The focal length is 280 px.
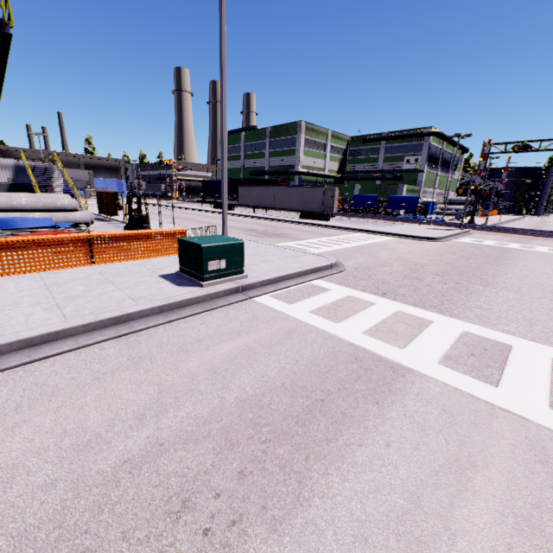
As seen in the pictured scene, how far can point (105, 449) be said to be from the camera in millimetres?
2904

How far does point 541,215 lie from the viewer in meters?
76.8

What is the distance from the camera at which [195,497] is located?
2.49 m

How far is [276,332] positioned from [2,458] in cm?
398

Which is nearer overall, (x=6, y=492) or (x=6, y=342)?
(x=6, y=492)

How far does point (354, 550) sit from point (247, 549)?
83 centimetres

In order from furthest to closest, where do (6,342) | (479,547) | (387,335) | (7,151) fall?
(7,151) > (387,335) > (6,342) > (479,547)

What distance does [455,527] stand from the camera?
7.68ft

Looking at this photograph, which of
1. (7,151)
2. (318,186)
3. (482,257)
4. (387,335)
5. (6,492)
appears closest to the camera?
(6,492)

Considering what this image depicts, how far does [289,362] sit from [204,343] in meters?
1.60

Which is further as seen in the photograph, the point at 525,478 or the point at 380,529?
the point at 525,478

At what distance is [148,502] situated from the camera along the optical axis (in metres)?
2.43

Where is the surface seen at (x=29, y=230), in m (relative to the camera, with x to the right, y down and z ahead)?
(-11.80, -2.21, 13.23)

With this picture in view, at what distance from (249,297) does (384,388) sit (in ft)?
13.4

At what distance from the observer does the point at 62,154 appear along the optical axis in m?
70.9

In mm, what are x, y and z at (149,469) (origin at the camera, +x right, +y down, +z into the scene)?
(-1244, 1898, 2717)

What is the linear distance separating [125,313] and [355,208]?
166ft

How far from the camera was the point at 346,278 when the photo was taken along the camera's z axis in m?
9.45

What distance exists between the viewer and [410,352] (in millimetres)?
5004

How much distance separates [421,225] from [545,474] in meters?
28.6

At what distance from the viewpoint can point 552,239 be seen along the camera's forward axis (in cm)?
2236

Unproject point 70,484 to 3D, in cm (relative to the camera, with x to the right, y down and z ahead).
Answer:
(-190, 192, 255)
